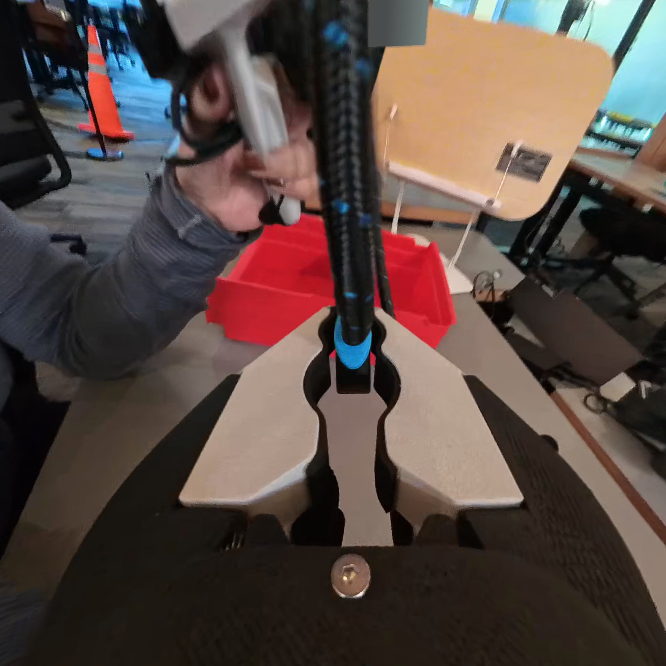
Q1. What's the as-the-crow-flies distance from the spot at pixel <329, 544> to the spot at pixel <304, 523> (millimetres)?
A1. About 29 millimetres.

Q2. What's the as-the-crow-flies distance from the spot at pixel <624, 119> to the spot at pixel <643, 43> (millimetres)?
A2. About 783 millimetres.

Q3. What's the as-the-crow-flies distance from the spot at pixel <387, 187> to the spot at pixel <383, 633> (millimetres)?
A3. About 955 millimetres.

